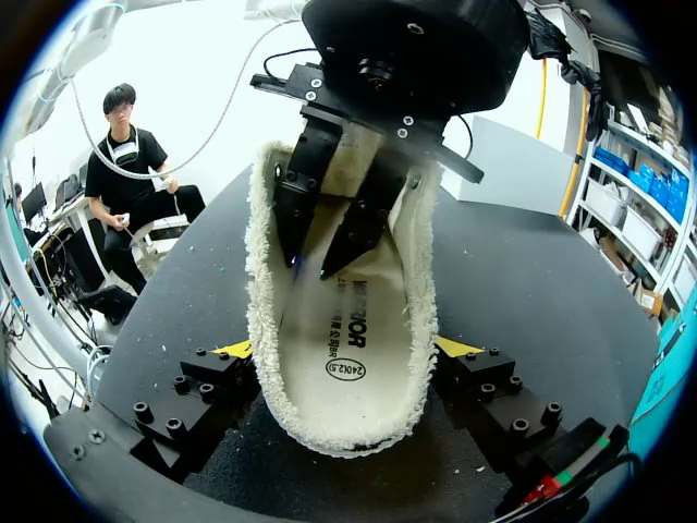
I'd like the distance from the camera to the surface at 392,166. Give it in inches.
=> Approximately 4.3 inches
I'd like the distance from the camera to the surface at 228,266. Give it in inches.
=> Approximately 7.2 inches
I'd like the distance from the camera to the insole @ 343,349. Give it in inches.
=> Approximately 4.0 inches
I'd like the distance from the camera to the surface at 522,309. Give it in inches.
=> Approximately 5.9 inches
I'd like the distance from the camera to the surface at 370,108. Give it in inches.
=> Approximately 3.7 inches
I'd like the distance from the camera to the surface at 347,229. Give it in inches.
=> Approximately 4.9 inches
